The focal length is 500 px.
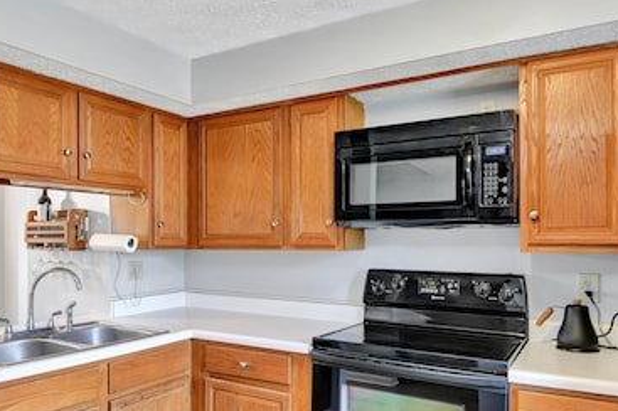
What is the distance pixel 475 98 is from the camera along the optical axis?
2.44m

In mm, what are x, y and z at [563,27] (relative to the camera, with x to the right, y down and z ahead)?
(881, -608, 1893)

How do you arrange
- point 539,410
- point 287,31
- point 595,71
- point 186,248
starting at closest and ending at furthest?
point 539,410
point 595,71
point 287,31
point 186,248

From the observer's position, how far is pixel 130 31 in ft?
7.78

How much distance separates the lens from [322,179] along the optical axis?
8.38ft

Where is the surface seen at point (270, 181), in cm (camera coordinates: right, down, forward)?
(-21, -12, 269)

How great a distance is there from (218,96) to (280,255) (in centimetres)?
95

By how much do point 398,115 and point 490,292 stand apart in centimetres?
98

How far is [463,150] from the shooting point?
85.6 inches

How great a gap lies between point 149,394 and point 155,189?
3.62ft

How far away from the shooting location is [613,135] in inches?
76.3

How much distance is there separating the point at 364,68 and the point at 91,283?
73.2 inches

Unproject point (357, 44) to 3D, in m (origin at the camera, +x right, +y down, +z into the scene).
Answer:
(0.20, -0.68, 2.27)

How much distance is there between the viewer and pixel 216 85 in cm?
264

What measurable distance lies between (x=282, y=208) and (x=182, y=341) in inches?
33.6

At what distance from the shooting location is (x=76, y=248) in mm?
2634

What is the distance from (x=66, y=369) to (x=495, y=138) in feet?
6.37

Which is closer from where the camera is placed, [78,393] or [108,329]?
[78,393]

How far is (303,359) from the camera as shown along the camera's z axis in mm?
2131

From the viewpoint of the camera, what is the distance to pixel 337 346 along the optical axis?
79.9 inches

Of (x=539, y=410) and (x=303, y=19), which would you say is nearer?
(x=539, y=410)

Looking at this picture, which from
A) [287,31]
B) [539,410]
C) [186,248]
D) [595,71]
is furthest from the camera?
[186,248]
